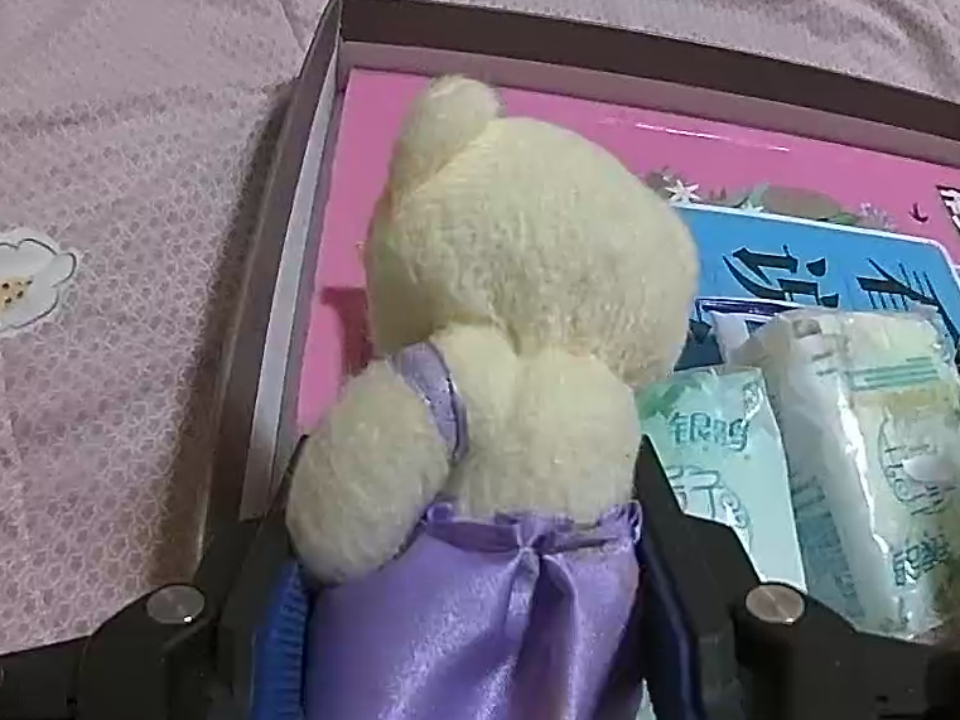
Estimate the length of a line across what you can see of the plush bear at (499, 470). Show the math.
True size ≈ 4.1 cm
Endpoints: (311, 433), (631, 496)
Size in pixels = √((631 - 311)² + (496 - 433)²) = 326 px
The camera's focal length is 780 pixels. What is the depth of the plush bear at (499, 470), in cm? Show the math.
Distance from the camera = focal length · true size / size in pixels = 780 · 4.1 / 326 = 9.8 cm
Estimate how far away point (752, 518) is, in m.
0.12
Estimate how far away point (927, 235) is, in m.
0.26
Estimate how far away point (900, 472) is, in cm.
13.6
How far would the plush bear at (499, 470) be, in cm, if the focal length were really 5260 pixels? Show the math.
Distance from the camera = focal length · true size / size in pixels = 5260 · 4.1 / 326 = 66.2 cm
